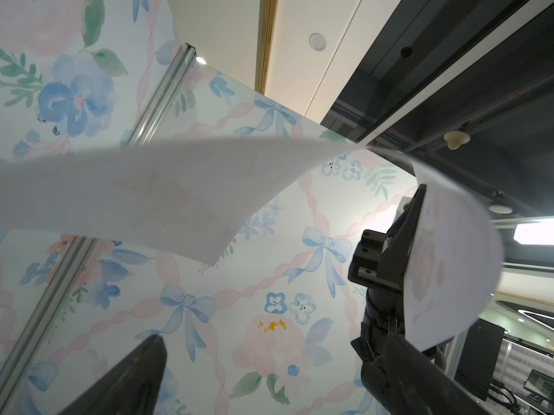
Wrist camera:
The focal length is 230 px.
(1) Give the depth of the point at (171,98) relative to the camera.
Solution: The camera is 626 mm from the point at (171,98).
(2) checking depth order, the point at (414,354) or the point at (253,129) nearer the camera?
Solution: The point at (414,354) is in front.
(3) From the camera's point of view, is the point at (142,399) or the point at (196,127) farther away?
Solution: Looks like the point at (196,127).
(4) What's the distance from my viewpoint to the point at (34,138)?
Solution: That's 375 mm.
